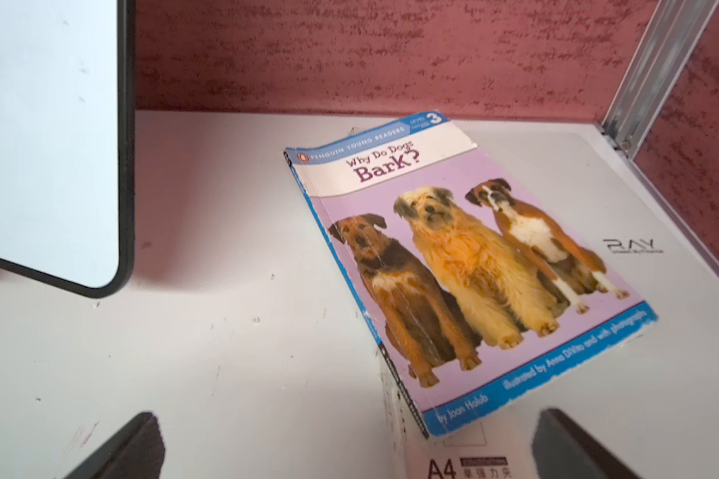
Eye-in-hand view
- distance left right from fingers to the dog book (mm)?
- 77mm right
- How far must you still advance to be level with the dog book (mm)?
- 142mm
